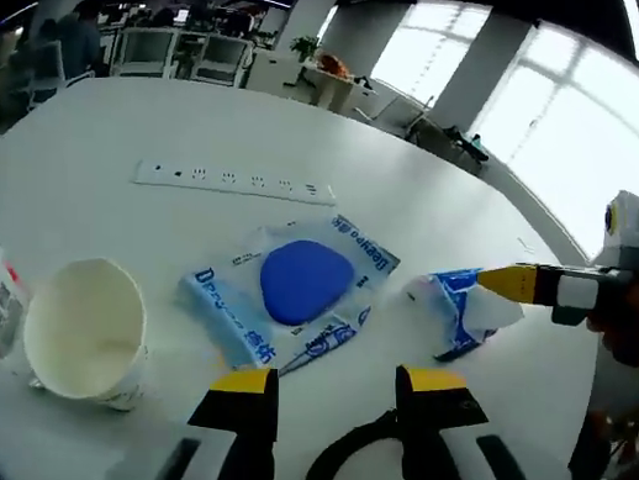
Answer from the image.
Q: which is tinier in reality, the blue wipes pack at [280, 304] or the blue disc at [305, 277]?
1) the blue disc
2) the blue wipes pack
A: 1
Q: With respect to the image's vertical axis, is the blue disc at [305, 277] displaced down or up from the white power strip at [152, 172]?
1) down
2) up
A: 1
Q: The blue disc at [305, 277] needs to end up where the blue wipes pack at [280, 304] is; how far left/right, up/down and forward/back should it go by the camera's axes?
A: left 0.016 m, down 0.019 m, back 0.034 m
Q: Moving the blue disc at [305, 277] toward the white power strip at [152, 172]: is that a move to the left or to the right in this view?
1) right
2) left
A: 2
